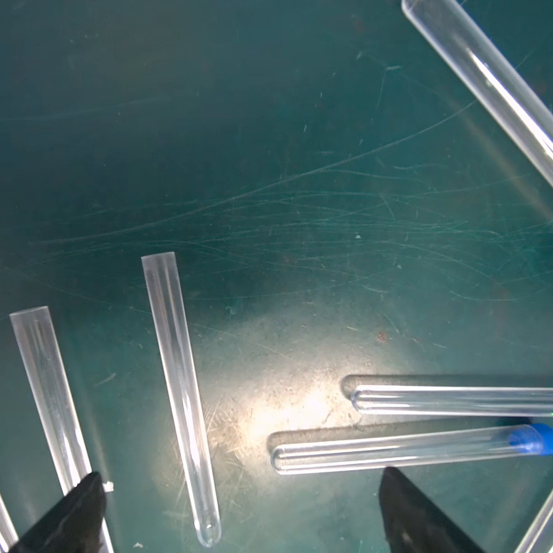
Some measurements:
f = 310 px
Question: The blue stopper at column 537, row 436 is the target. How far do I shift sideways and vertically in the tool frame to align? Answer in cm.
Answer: right: 17.3 and down: 6.5

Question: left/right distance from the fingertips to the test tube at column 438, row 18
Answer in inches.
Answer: right: 3.5

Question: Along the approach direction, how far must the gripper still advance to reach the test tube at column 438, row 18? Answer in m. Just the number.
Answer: 0.116

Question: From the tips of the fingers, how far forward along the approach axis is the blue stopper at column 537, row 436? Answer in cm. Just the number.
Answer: 6.3

